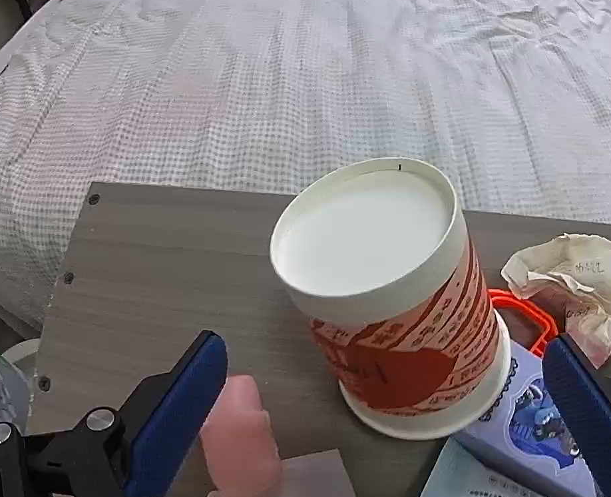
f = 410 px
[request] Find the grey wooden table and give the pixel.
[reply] x=173, y=257
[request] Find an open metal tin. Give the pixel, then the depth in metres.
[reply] This photo doesn't show any open metal tin.
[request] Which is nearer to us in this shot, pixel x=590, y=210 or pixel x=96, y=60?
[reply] Pixel x=590, y=210 is nearer the lens.
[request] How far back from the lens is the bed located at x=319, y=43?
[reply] Roughly 0.433 metres from the viewpoint.
